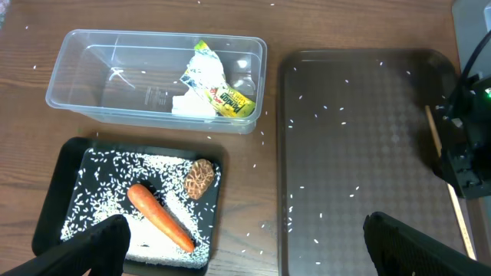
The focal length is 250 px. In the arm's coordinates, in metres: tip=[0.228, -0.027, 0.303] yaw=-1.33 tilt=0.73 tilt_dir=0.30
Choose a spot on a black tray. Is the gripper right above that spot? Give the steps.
Black tray: pixel (47, 240)
Going straight down, the gripper lands at: (254, 212)
Gap right in the picture: about -0.325 m
Gap up in the picture: about -0.048 m
Picture right, in the arm's axes = (cos(yaw), sin(yaw)) = (cos(-1.33), sin(-1.33)) = (0.238, -0.971)
Picture up, in the arm's axes = (-sin(yaw), cos(yaw)) = (0.971, 0.238)
Move = gap right * picture right + gap up * picture up = -0.325 * (0.238, -0.971) + (-0.048) * (0.971, 0.238) = (-0.124, 0.304) m
Target = tip + move = (0.228, -0.027) + (-0.124, 0.304) = (0.104, 0.277) m
Length of the move = sqrt((-0.124)^2 + 0.304^2) = 0.328 m
Lined up (within 0.02 m)? 0.328 >= 0.02, so no
